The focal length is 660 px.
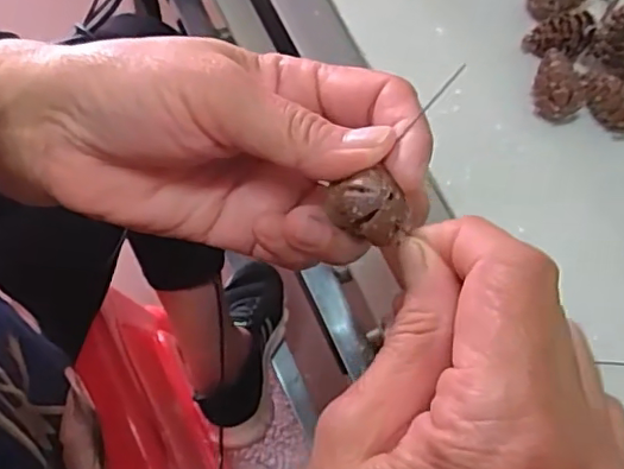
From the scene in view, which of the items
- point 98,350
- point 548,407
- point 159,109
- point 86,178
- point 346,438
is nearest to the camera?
point 548,407

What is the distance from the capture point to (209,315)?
0.789m

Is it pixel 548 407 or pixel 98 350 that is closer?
pixel 548 407

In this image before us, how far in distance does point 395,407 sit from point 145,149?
106 millimetres

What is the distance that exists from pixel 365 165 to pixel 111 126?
78 mm

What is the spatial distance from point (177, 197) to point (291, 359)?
0.744 meters

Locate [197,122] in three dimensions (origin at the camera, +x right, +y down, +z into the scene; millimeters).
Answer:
(-34, -33, 196)

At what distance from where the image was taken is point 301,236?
202 mm

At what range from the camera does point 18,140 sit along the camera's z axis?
21.6 centimetres

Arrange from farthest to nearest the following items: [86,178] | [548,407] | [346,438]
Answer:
1. [86,178]
2. [346,438]
3. [548,407]

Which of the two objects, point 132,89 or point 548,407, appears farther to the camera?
point 132,89

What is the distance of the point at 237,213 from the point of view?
0.755ft

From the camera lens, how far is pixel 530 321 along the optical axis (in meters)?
0.142

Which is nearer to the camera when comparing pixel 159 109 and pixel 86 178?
pixel 159 109

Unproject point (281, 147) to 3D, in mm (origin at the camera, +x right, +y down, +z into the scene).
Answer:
(-9, -26, 196)

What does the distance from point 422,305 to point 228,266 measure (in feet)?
2.503

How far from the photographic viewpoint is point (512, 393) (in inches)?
5.25

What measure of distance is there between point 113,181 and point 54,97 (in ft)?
0.102

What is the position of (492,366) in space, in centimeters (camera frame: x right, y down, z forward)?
(3.8, 2.8, 13.9)

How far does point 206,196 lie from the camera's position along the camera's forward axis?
228mm

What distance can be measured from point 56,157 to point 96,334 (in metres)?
0.354

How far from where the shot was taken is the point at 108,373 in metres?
0.534

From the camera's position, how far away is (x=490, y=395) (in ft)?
0.445
